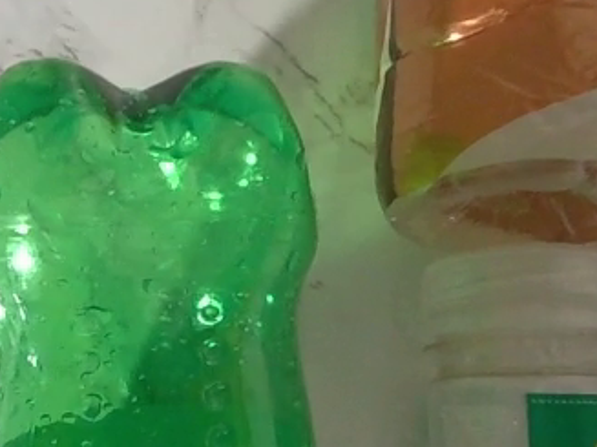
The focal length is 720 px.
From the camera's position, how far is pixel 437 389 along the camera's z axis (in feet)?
0.483

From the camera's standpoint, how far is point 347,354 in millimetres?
171

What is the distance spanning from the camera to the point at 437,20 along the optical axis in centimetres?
13.0

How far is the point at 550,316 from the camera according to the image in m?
0.141

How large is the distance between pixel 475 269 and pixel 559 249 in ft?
0.055

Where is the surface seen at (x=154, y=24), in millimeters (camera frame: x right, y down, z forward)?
(-34, -47, 168)

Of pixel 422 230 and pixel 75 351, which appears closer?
pixel 75 351

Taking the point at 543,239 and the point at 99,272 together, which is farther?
the point at 543,239

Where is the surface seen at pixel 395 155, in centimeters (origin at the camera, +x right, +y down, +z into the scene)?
(1.8, -1.2, 13.4)

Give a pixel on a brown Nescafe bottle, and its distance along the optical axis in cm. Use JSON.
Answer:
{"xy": [519, 19], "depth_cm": 12.4}

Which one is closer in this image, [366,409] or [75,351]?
[75,351]

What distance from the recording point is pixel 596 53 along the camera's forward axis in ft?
0.406

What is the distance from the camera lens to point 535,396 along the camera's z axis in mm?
136

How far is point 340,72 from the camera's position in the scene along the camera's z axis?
0.178 metres

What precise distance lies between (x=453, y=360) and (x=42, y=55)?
0.112m

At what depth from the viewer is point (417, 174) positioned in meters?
0.129

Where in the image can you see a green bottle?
(126, 382)

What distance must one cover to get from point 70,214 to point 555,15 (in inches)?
3.43
